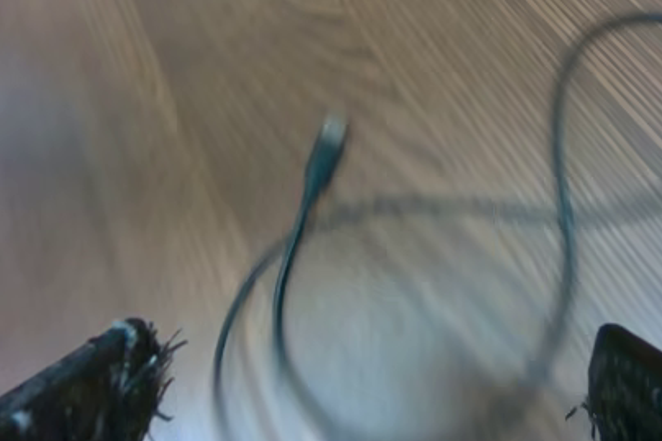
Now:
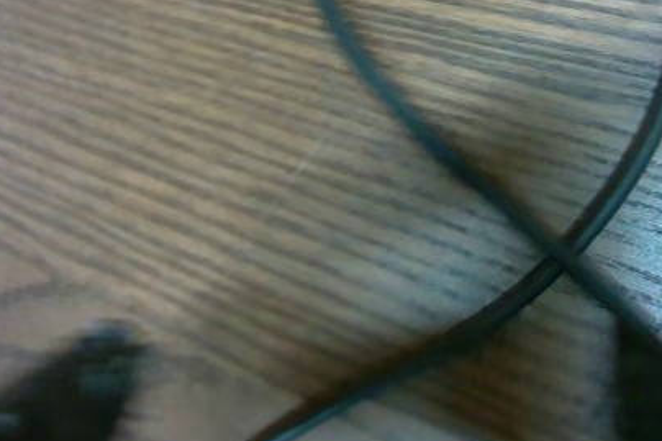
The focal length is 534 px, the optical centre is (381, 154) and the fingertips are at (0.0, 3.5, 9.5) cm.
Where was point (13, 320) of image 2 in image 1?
[366, 96]
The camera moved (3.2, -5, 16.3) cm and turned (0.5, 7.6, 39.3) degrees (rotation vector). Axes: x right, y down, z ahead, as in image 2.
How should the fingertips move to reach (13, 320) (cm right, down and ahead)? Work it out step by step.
Match in image 1: (366, 96)
Lens distortion: small
With the camera's turn undone = (366, 96) rotated by (-0.5, -7.6, -39.3) degrees = (267, 146)
Parallax in x = 267 - 13 = 254 px
Pixels from centre = 267 - 381 = -114 px
Depth = (focal length × move right - pixels from centre × move ahead) / parallax = (534 × 3.2 - (-114) × 16.3) / 254 = (1708.8 - (-1858.2)) / 254 = 3567 / 254 = 14.0 cm
Right of the camera ≈ -9.8 cm
Down from the camera ≈ 4.4 cm
Offset = (right, down, depth) - fingertips = (-9.8, 4.4, 14.0) - (0.0, 3.5, 9.5) = (-9.8, 0.9, 4.5) cm
Between the fingers? no
